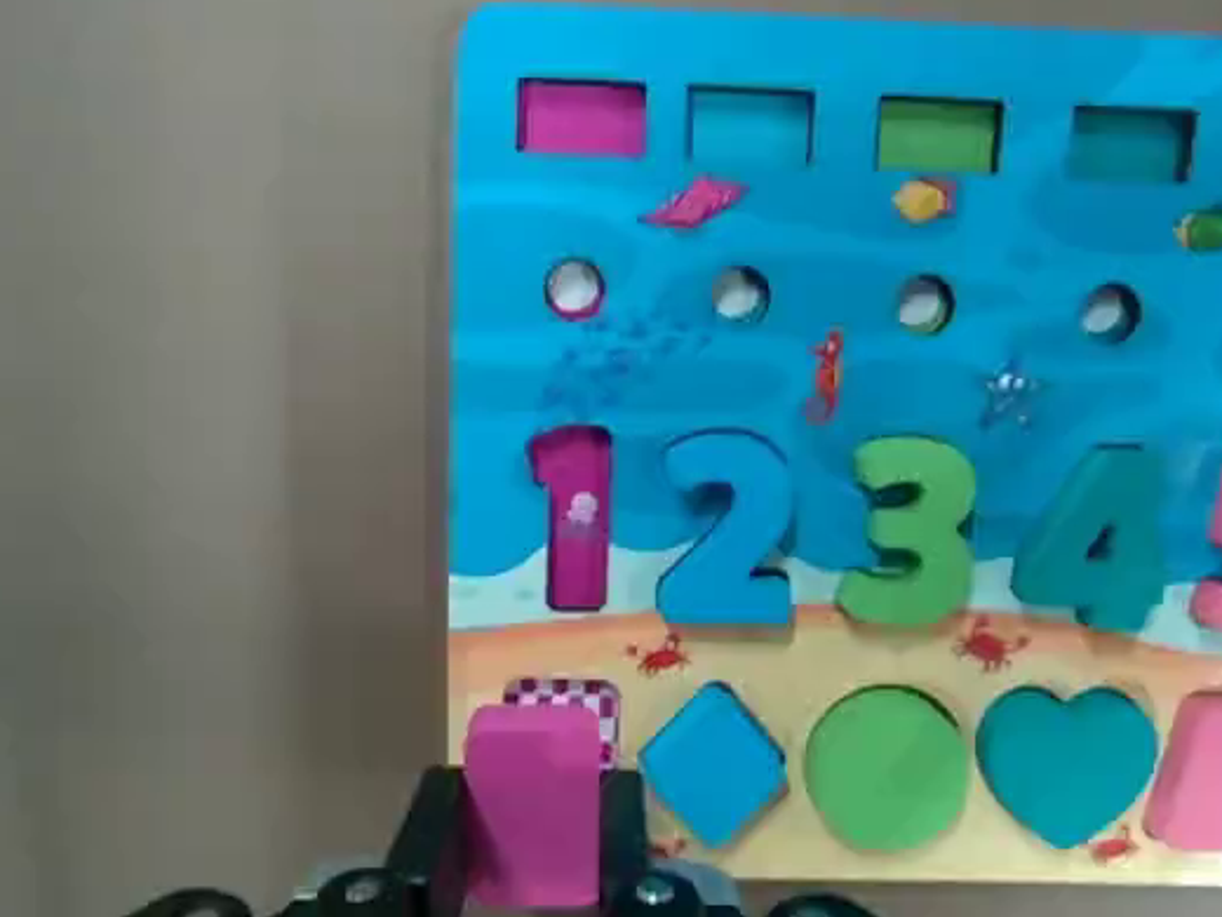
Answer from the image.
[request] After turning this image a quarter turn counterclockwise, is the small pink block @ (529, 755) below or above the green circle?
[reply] below
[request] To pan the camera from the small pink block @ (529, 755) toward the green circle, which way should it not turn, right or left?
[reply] left
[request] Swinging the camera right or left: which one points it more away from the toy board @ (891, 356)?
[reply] left
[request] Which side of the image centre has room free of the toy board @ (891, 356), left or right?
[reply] left
